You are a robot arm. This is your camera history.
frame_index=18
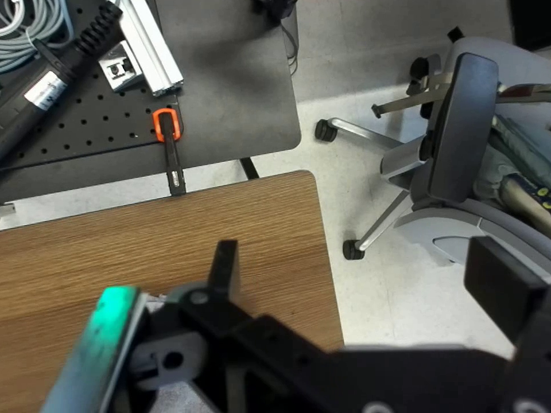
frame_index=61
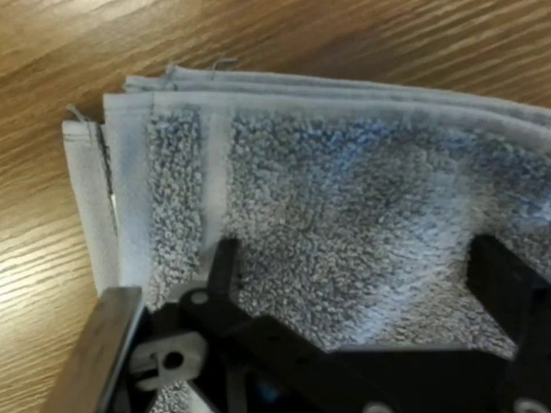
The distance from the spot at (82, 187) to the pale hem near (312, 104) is 9.5 cm.
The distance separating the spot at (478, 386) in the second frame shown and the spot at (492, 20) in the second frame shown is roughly 11.7 cm.
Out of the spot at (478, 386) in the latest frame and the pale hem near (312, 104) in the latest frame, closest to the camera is the spot at (478, 386) in the latest frame.
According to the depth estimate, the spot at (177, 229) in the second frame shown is 15.9 cm from the camera.
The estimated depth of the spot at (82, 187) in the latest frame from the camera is 16.6 cm.
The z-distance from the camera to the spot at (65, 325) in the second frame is 20.2 cm.
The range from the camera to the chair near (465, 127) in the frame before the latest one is 64.0 cm.
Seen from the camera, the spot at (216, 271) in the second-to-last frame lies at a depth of 13.0 cm.
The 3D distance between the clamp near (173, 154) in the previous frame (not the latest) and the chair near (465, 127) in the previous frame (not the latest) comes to 43.6 cm.
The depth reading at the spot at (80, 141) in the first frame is 52.5 cm.
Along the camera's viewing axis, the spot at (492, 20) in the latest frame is 13.9 cm out.
